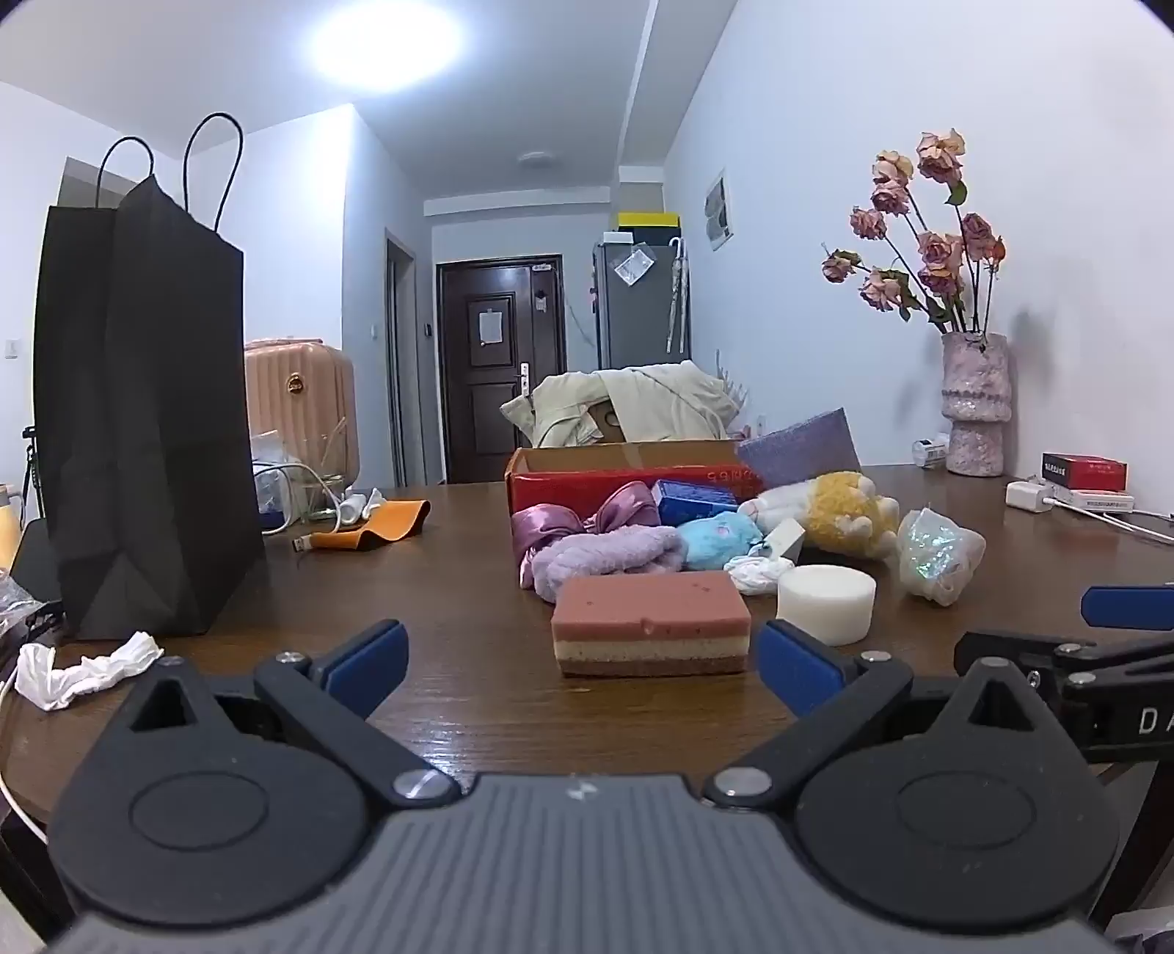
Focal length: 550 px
To shift the view from the layered sponge block at pixel [650, 623] toward the yellow plush at pixel [843, 514], should the camera pan right or left? Right.
If you subtract the horizontal image position of the layered sponge block at pixel [650, 623] from that of the yellow plush at pixel [843, 514], measured from the left edge, is the result positive? Yes.
With only the camera's flash lighting them and equally reflective surfaces, which should I tell someone will look dimmer, the layered sponge block at pixel [650, 623] or the blue plush at pixel [715, 539]? The blue plush.
Which side of the black paper bag at pixel [147, 410] would you tap to send it toward the middle of the picture, right or left? Left.
